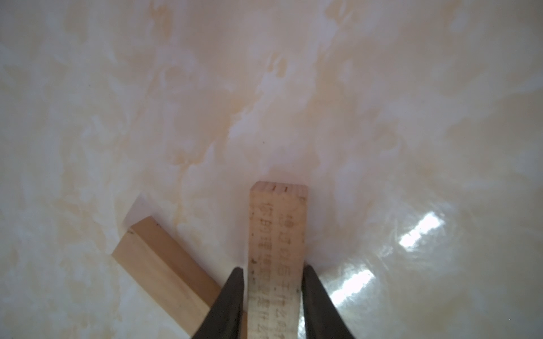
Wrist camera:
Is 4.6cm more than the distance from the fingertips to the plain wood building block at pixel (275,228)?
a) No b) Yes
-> b
